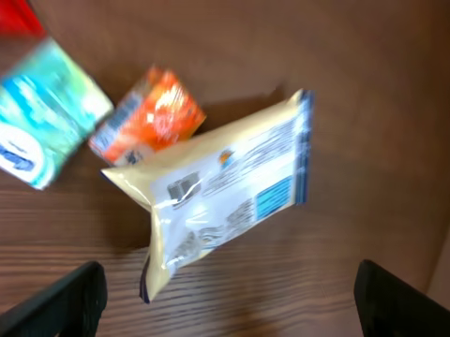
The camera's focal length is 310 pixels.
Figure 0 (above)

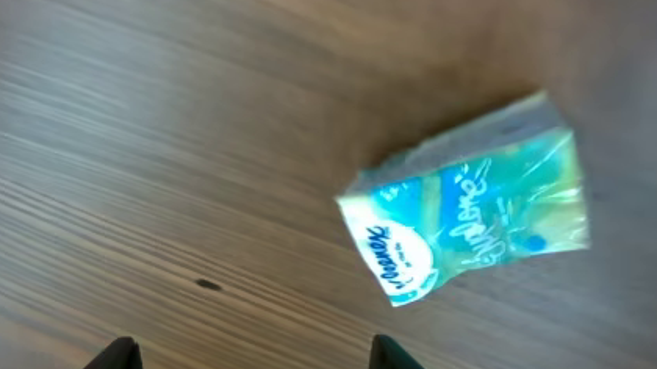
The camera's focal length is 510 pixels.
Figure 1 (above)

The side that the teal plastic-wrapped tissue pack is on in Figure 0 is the left.
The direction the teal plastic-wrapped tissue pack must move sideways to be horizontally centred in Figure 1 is left.
